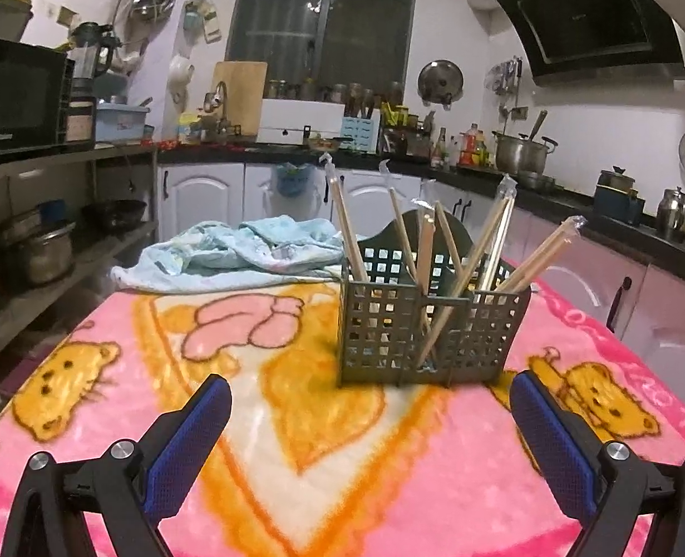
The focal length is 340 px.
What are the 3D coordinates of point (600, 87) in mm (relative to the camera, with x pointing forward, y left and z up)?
(963, -1062, 822)

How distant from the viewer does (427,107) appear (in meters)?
1.923

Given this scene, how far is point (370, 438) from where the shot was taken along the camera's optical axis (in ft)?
0.828

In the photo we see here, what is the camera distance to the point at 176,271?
0.501m

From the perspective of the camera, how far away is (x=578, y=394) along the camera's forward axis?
305 millimetres

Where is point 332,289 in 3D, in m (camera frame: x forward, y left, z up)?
(0.517, 0.015, -0.017)

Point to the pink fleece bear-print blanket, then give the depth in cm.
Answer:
[127, 403], 24.7 cm

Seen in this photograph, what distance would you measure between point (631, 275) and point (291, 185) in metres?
1.242

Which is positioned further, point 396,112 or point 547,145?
point 396,112

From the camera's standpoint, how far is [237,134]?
1817mm

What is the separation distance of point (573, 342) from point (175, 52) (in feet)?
6.877

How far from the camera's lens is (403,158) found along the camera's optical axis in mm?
1883

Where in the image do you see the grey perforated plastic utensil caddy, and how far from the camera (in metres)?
(424, 333), 0.308 metres

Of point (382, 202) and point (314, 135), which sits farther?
point (314, 135)

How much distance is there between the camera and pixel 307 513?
7.20 inches

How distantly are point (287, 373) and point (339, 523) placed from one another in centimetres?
16.6

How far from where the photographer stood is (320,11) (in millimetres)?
1739

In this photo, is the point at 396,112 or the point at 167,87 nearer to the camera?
the point at 167,87

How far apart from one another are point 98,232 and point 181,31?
47.64 inches
